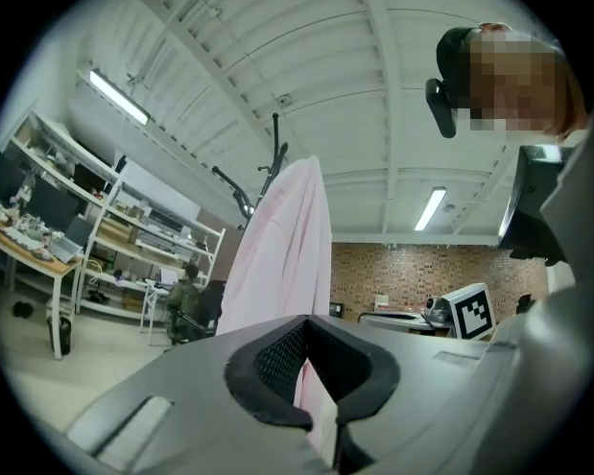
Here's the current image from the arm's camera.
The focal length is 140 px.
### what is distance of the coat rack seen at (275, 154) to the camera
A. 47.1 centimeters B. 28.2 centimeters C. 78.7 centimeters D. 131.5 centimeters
A. 47.1 centimeters

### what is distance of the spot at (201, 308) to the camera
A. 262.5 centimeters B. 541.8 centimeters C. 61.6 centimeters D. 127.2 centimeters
D. 127.2 centimeters

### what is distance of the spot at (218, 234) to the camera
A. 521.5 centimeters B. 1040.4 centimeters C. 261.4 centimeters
C. 261.4 centimeters

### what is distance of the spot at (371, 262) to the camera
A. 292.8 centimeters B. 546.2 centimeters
A. 292.8 centimeters

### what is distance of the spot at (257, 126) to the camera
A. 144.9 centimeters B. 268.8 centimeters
A. 144.9 centimeters

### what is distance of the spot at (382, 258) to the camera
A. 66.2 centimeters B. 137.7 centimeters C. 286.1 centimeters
C. 286.1 centimeters

